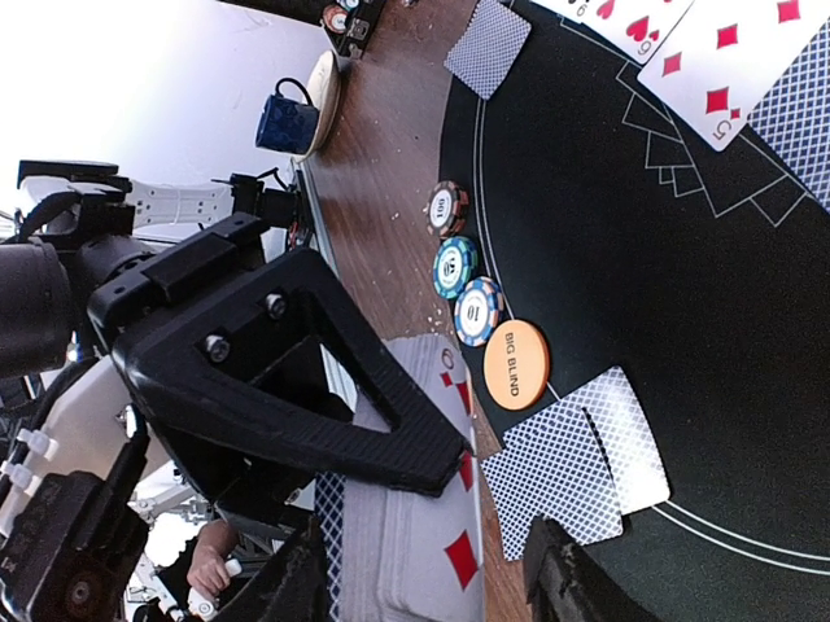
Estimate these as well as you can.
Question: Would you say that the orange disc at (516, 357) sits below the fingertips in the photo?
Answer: No

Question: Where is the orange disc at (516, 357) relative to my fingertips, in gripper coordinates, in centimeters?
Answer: 4.9 cm right; 3.0 cm down; 13.9 cm forward

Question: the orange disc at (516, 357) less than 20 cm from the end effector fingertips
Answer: Yes

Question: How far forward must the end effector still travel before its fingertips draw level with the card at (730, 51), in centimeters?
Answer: 9.6 cm

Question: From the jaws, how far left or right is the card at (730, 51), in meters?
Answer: 0.124 m right

